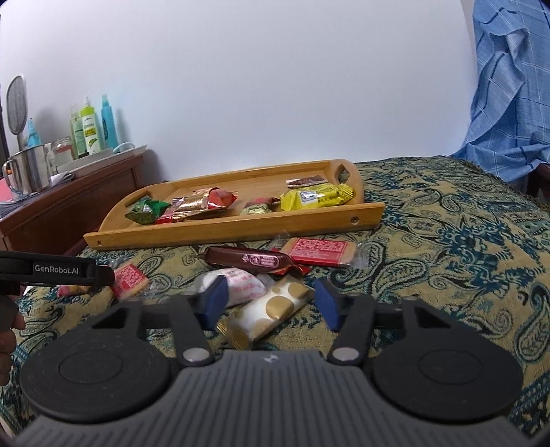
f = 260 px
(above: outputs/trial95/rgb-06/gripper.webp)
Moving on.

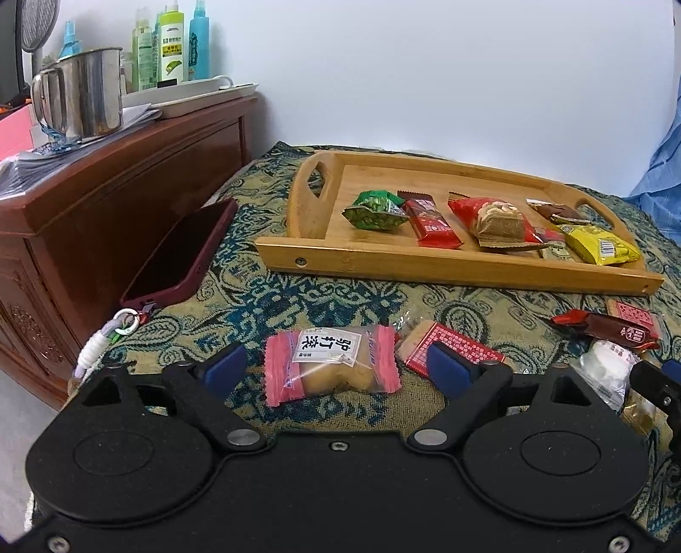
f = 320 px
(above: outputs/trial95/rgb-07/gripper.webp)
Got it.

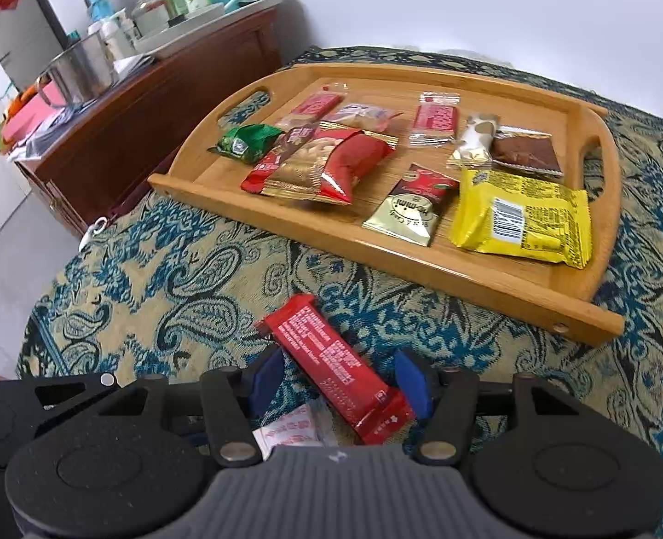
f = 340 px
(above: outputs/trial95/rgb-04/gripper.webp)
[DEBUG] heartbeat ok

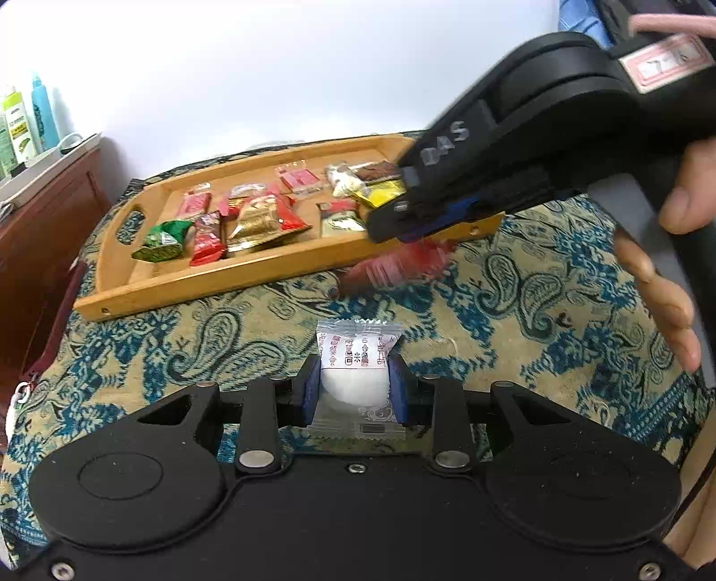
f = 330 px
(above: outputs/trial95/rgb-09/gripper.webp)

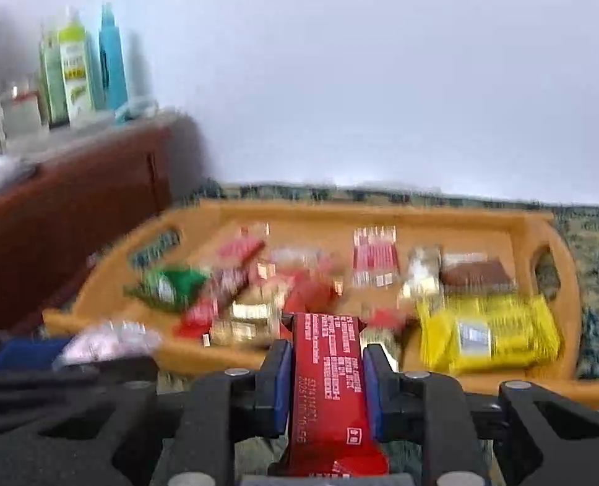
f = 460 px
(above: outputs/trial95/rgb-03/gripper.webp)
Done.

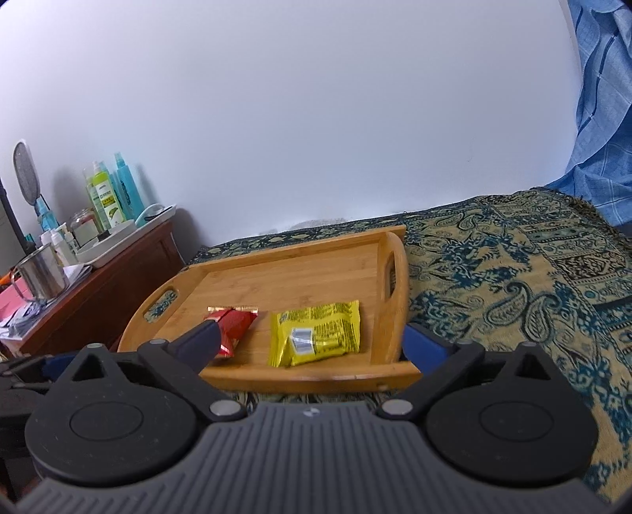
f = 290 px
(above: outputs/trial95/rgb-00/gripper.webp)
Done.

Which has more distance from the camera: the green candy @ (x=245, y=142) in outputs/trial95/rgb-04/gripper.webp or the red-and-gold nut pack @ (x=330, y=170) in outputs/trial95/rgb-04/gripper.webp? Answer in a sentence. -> The green candy is further.
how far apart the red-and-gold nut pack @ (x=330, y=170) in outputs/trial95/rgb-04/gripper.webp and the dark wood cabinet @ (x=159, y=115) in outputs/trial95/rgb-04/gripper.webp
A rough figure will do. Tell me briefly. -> About 351 millimetres, straight-line.
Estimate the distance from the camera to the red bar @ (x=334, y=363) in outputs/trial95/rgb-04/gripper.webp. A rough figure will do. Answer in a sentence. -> It's about 153 millimetres away.
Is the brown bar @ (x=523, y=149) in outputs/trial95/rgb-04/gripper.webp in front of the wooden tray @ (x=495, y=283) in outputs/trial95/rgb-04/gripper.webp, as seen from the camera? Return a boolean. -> False
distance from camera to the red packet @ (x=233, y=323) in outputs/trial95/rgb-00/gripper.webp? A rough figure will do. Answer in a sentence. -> The camera is 290 millimetres from the red packet @ (x=233, y=323) in outputs/trial95/rgb-00/gripper.webp.
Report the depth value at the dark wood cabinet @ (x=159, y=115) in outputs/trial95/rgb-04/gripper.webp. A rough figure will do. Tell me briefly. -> Roughly 405 millimetres from the viewpoint.
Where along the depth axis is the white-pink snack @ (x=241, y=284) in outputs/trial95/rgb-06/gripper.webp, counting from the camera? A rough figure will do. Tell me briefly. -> About 179 millimetres.
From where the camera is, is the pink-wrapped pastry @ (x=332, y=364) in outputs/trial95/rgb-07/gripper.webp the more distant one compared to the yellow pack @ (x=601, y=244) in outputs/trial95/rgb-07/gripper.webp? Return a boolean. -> False
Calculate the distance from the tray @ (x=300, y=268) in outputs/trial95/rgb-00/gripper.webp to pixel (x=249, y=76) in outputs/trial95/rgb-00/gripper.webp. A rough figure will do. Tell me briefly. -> Close to 426 millimetres.
